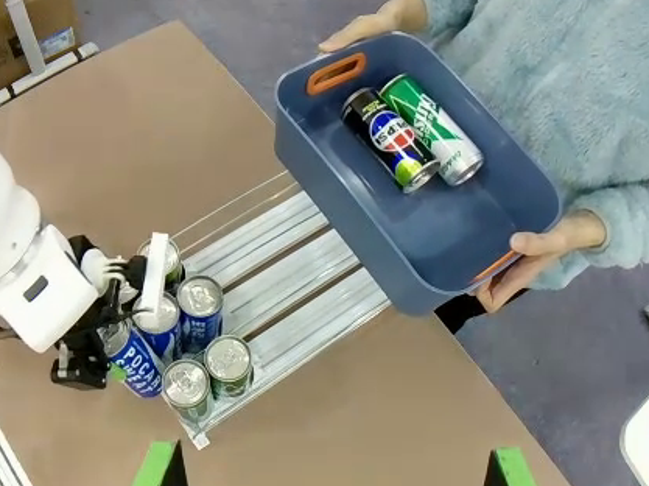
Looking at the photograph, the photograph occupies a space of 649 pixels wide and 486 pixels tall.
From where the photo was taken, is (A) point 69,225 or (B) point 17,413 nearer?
(B) point 17,413

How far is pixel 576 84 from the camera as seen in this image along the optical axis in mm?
559

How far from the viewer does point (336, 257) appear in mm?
808

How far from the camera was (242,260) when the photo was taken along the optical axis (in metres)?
0.787

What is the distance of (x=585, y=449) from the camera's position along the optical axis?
1.681 m

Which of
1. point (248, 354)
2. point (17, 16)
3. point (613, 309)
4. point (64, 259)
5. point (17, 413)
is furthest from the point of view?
point (613, 309)

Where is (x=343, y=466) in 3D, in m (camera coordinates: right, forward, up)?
(0.024, 0.683, -0.287)

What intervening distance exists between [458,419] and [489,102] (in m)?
0.427

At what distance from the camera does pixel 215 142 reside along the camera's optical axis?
0.876 metres

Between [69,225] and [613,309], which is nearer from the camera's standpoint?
[69,225]

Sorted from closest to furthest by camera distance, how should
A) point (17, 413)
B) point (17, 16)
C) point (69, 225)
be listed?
point (17, 413)
point (69, 225)
point (17, 16)

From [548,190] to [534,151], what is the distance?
0.348 ft

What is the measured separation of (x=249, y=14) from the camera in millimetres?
2212

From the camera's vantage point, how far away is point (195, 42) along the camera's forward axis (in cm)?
97.1

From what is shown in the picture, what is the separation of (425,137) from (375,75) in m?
0.103

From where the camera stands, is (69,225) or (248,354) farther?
(69,225)

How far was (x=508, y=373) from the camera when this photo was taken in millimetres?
1757

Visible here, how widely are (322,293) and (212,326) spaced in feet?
0.643

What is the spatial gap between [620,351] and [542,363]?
358 millimetres

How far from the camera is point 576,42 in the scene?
544 millimetres

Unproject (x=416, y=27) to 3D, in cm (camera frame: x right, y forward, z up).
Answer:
(12.0, 70.2, 28.8)

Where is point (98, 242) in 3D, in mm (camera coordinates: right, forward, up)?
(-329, 774, 6)

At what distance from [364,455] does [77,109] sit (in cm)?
71.5
